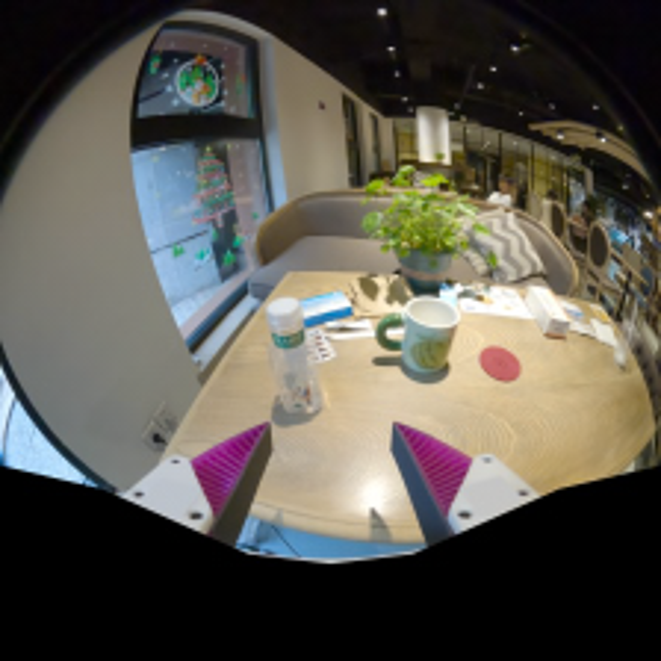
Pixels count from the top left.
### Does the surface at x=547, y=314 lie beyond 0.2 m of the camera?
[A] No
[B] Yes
[B]

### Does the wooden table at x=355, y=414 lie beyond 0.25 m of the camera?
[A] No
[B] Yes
[B]

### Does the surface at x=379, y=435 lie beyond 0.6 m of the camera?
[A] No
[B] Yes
[A]

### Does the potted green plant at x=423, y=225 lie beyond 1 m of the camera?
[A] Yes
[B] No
[B]

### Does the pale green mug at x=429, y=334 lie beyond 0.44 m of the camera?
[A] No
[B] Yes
[A]

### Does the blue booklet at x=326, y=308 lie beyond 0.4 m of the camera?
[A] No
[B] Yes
[B]

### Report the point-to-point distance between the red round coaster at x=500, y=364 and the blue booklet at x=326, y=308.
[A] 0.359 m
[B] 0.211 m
[A]

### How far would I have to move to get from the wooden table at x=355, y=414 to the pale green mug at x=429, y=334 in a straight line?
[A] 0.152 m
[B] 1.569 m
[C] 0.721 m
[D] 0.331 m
[A]

